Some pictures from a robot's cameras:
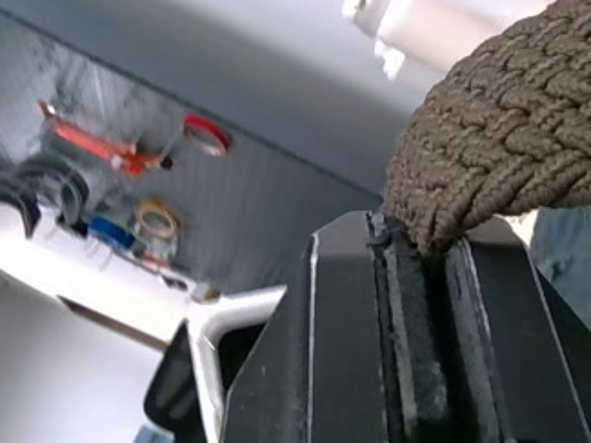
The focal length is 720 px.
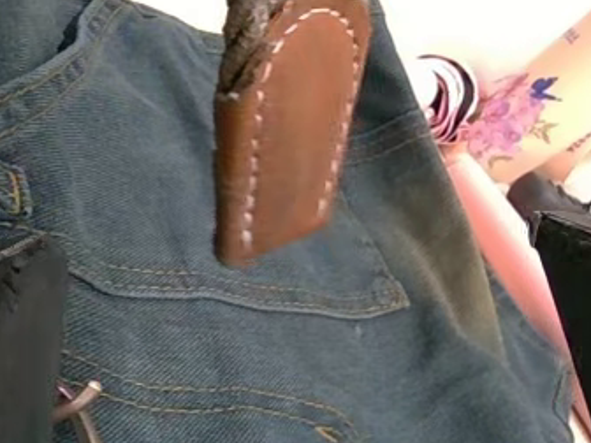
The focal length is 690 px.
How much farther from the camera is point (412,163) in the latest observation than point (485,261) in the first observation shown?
26.8 centimeters

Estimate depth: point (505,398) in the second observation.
Around 28.1 centimeters

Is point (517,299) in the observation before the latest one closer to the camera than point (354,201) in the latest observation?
Yes

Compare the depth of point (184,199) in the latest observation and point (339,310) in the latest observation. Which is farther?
Point (339,310) in the latest observation

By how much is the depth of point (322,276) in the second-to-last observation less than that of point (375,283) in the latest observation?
22.2 centimeters

